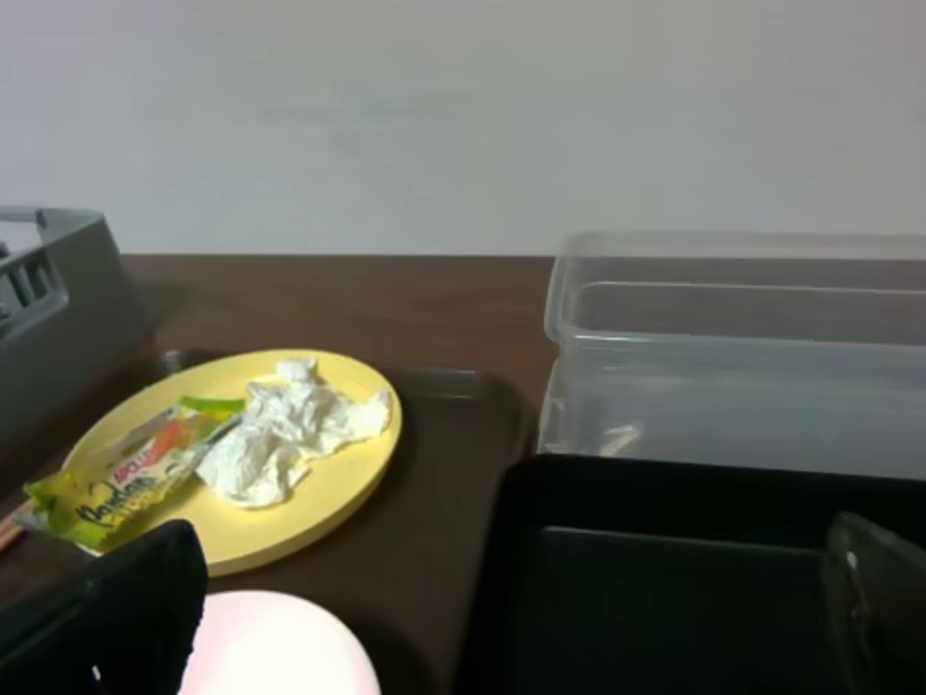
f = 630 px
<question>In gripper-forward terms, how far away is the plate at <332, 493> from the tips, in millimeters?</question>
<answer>It's 194 millimeters.</answer>
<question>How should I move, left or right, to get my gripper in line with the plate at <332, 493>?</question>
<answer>Left, I think.</answer>
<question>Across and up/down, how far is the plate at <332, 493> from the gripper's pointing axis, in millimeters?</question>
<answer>Go 89 millimeters to the left and 136 millimeters down.</answer>
